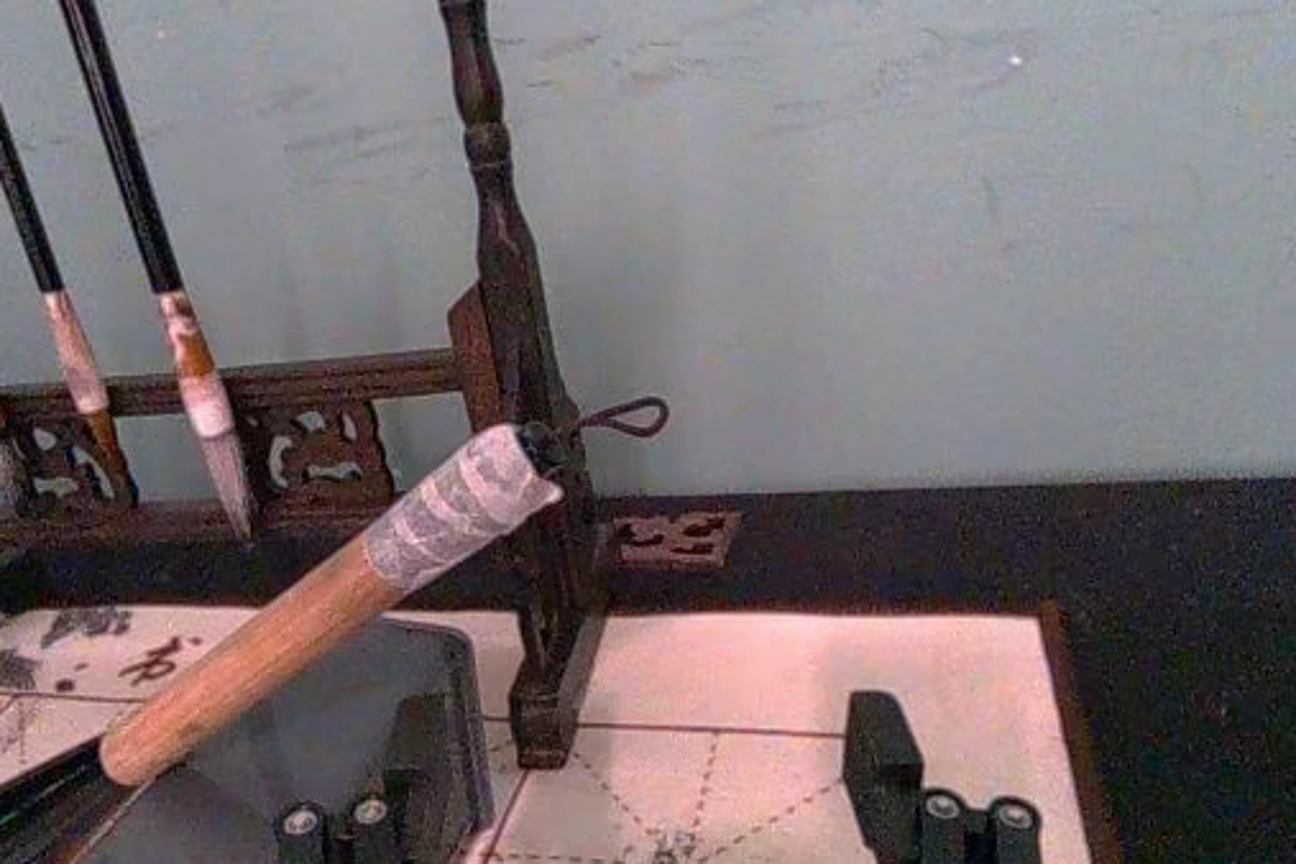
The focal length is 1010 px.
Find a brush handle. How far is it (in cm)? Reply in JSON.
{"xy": [486, 489], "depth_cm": 15.3}
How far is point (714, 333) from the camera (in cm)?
39.0
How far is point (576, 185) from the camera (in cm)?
37.9
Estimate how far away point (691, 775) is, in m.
0.267
